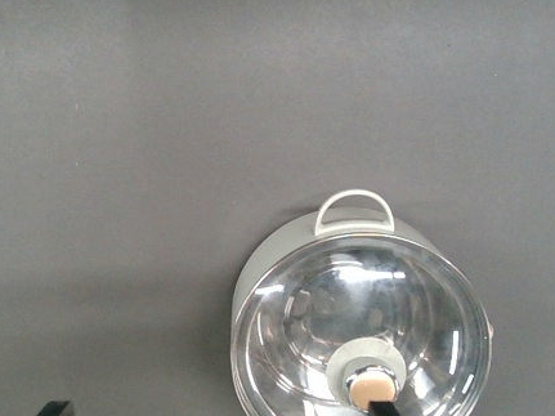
Which is closer to the camera if you compare the surface at 305,240 and the surface at 370,111?
=> The surface at 305,240 is nearer.
Report the depth value at the surface at 493,41. Report lengths in cm.
=> Roughly 54.9 cm.
camera to the surface at 377,144 distance pls
Report lengths in cm.
=> Approximately 56.0 cm.
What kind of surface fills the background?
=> It is a plain, smooth grey surface.
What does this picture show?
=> A pale pot with a loop handle and a clear, knobbed lid sits on a plain grey surface, with dark gripper tips at the bottom edge.
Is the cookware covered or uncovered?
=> Covered
Which sits closer to the camera, the surface at 274,97 or the pale pot near 359,350, in this frame?
=> Looks like the pale pot near 359,350.
